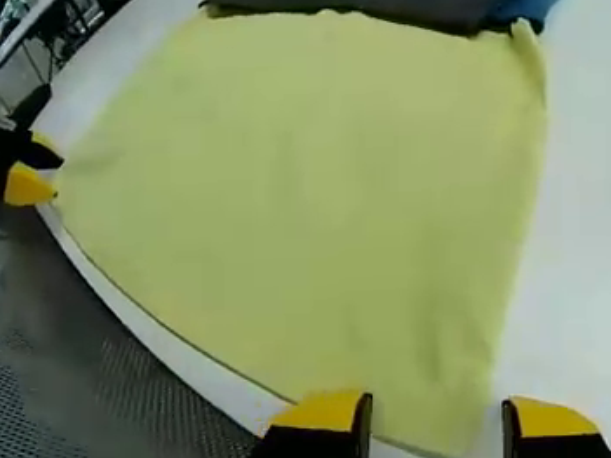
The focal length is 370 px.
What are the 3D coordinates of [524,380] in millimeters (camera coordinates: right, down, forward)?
(72, 54, 103)

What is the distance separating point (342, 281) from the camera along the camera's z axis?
14.5 centimetres

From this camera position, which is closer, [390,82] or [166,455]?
[166,455]

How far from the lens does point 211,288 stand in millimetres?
167

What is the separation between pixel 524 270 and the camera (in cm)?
12.0

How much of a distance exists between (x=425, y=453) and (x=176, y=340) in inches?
4.63

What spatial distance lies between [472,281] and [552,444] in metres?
0.072

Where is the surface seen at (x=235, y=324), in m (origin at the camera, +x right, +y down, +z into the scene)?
(-0.031, 0.040, 0.153)

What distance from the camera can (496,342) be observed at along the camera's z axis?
0.112 m

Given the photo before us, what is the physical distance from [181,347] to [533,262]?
15.6 cm

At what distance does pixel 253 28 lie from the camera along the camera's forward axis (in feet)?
0.910

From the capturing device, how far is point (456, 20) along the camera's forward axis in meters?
0.199

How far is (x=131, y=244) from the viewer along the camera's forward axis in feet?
0.662

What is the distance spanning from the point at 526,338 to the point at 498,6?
0.713 ft

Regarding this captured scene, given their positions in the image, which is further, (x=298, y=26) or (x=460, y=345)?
(x=298, y=26)

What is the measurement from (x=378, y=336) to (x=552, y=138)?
0.123 meters

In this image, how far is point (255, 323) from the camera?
15.1 centimetres

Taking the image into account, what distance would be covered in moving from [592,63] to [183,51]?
12.84 inches

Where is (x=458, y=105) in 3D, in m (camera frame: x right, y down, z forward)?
(0.075, -0.064, 0.168)

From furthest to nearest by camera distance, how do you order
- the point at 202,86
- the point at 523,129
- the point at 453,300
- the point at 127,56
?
1. the point at 127,56
2. the point at 202,86
3. the point at 523,129
4. the point at 453,300

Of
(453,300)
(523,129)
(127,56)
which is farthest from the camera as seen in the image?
(127,56)

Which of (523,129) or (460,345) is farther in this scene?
(523,129)

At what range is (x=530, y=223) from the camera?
5.01 inches
